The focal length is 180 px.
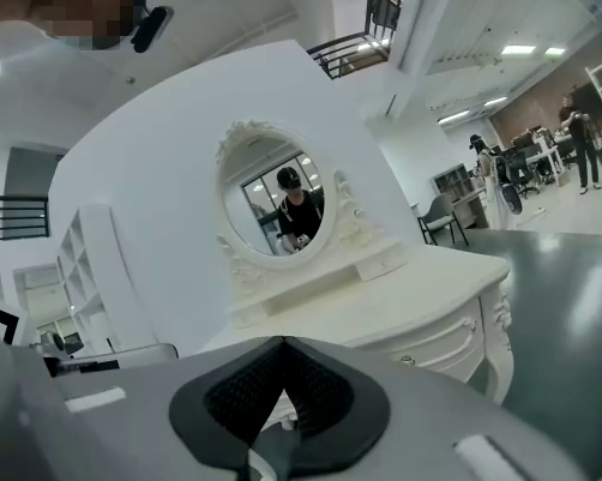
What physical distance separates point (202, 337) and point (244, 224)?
66.9cm

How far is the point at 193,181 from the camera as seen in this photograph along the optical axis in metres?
0.79

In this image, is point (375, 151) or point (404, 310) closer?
point (404, 310)

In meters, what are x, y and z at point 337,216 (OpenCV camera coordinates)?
(0.142, -0.093, 0.698)

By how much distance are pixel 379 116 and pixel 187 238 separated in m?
3.96

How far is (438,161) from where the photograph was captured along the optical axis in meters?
2.97

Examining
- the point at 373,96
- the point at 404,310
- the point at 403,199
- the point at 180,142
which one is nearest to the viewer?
the point at 404,310

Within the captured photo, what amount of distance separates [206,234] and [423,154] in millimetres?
3954

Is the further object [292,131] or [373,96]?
[373,96]

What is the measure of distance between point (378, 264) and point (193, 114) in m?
1.15

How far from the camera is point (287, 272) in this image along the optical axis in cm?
73.7

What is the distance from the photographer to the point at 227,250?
30.78 inches

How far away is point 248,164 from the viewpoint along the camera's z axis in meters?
0.80

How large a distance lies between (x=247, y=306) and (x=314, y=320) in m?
0.30

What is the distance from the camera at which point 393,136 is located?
308.1 cm

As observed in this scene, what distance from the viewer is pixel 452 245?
2.32 m

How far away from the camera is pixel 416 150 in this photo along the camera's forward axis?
303.1 centimetres

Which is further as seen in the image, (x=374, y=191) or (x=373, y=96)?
(x=373, y=96)

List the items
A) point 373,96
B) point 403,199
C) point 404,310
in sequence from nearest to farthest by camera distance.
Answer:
point 404,310
point 403,199
point 373,96

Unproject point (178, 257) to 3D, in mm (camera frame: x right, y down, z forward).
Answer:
(-646, 86, 831)

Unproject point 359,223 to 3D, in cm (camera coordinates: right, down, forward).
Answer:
(22.4, -6.5, 68.6)

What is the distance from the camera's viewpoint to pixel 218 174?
0.77 m

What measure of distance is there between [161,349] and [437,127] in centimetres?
477.0
